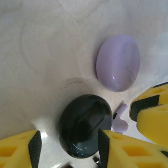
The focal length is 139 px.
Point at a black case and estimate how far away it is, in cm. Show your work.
Location: (84, 125)
Edges: (67, 153), (100, 97)
Size in pixels = √((100 - 67)² + (153 - 97)²) = 65 px
Physical size ≈ 4.7 cm
Distance = focal length · physical size / size in pixels = 139 · 4.7 / 65 = 10.1 cm
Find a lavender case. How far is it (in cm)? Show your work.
Location: (118, 63)
Edges: (118, 35), (118, 92)
Size in pixels = 92 - 35 = 57 px
Physical size ≈ 4.7 cm
Distance = focal length · physical size / size in pixels = 139 · 4.7 / 57 = 11.5 cm
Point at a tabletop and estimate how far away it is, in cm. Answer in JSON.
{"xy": [10, 53], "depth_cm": 7.4}
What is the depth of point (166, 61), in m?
0.23
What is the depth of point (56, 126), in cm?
10.4
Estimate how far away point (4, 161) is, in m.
0.06
